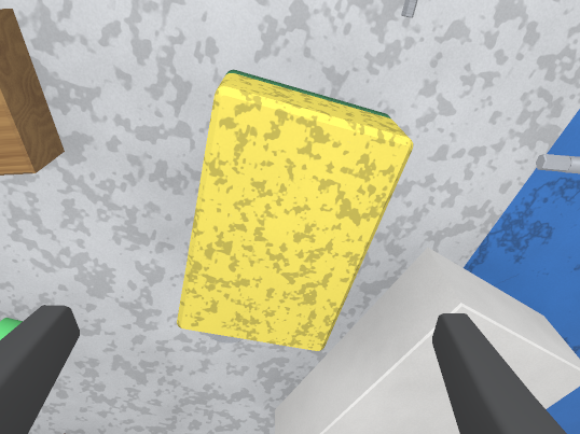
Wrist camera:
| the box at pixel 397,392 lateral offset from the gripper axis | 5 cm to the right |
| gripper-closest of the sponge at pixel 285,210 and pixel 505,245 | The sponge at pixel 285,210 |
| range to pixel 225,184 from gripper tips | 5 cm |
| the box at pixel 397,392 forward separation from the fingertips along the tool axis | 3 cm |
